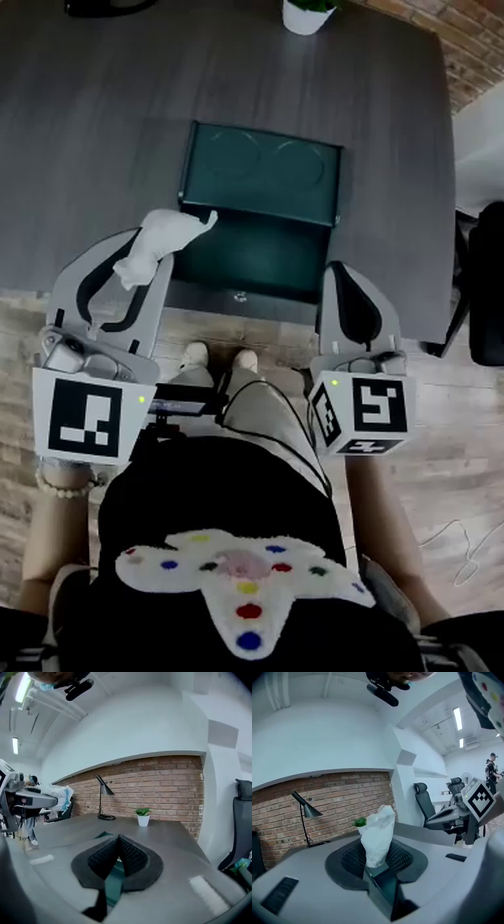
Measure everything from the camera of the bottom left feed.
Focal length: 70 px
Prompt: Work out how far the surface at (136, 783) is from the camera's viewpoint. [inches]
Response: 33.5

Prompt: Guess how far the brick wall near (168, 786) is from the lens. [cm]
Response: 72.9

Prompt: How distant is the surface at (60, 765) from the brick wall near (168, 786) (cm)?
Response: 217.9

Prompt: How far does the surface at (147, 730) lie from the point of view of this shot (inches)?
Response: 24.8

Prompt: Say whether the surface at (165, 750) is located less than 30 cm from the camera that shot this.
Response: No

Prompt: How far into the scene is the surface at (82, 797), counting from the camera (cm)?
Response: 120.0

